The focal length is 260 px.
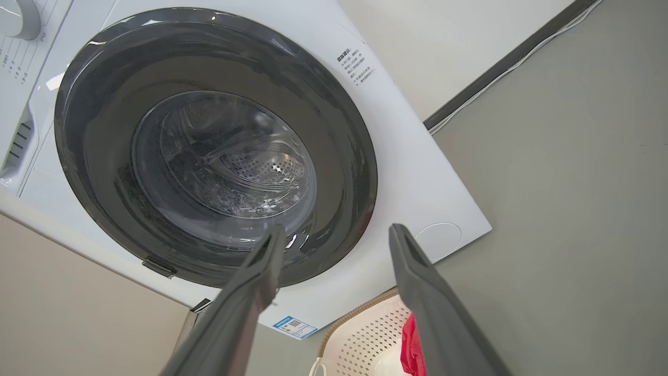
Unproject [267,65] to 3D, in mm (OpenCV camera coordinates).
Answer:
(-82, -156, 325)

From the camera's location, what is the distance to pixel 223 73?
0.33 metres

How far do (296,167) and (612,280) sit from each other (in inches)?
21.56

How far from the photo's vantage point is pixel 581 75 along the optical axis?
0.63 metres

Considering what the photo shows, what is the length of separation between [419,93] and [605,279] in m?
0.66

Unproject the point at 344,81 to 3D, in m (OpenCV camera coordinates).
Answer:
(0.017, -0.154, 0.371)

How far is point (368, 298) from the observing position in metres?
0.67

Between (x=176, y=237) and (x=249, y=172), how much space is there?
19.9cm

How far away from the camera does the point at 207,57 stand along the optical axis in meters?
0.32

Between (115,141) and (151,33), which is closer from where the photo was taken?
(151,33)

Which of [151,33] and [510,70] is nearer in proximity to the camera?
[151,33]

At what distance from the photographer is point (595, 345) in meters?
0.36

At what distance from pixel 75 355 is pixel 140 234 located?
4.061 ft

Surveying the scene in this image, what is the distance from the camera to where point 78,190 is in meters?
0.42

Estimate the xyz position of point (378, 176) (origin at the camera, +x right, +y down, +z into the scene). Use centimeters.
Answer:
(8.1, -2.2, 45.7)

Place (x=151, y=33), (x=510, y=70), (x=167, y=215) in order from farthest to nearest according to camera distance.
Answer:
(x=510, y=70) → (x=167, y=215) → (x=151, y=33)

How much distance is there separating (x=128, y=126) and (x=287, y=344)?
0.75 m

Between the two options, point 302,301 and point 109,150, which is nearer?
point 109,150

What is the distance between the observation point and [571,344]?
37.7 centimetres

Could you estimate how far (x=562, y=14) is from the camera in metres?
0.73

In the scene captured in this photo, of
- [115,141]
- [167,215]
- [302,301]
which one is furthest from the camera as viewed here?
[302,301]

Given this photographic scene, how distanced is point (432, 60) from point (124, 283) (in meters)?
1.75

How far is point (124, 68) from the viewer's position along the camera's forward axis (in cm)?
32.4
